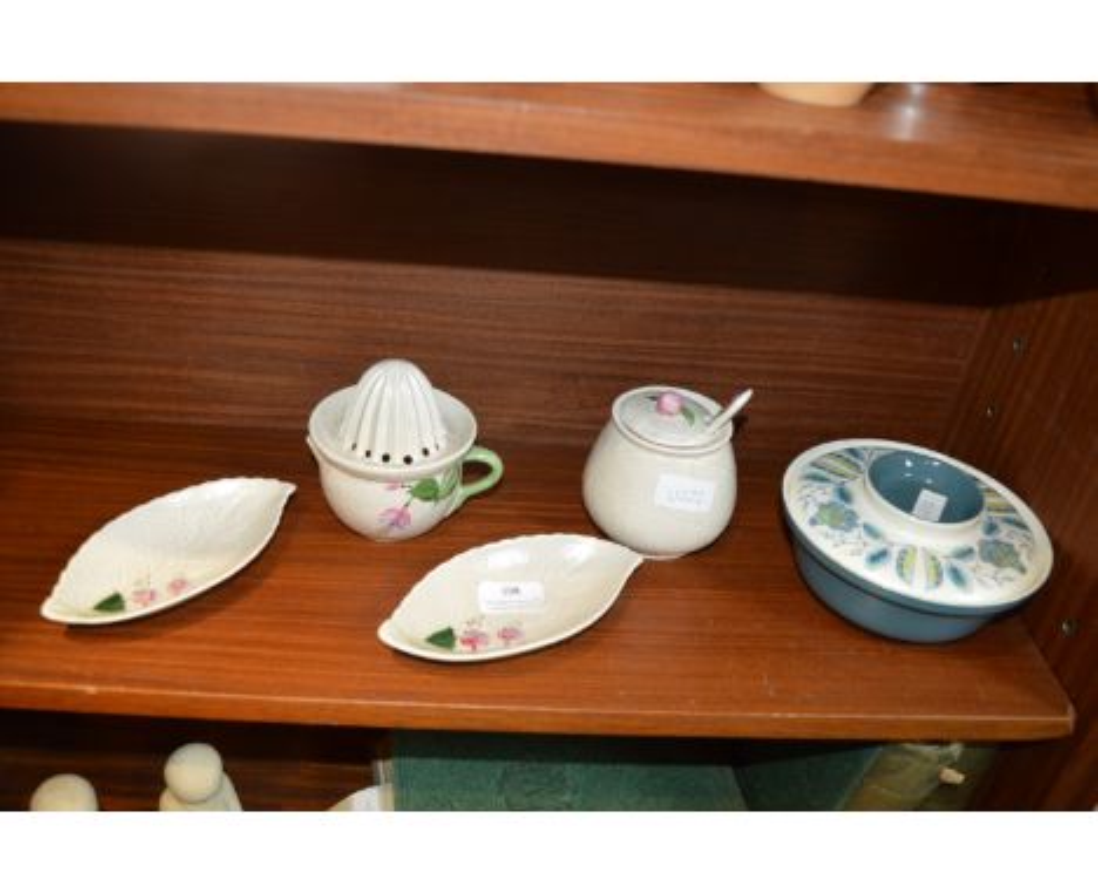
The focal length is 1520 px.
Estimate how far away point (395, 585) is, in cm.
114.4
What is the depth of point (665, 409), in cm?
113.2
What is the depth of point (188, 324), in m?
1.218
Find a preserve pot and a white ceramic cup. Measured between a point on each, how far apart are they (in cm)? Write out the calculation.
Preserve pot: at (662, 472), depth ≈ 112.5 cm
White ceramic cup: at (402, 493), depth ≈ 112.7 cm
Difference in the image plane ≈ 19.4 cm
Depth difference = 112.7 - 112.5 = 0.2 cm
Total distance = sqrt(difference in the image plane^2 + depth difference^2) = sqrt(19.4^2 + 0.2^2) = 19.4 cm
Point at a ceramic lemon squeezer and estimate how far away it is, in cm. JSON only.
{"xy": [397, 453], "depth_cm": 111.5}
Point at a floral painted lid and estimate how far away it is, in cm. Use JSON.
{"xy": [916, 524], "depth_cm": 110.1}
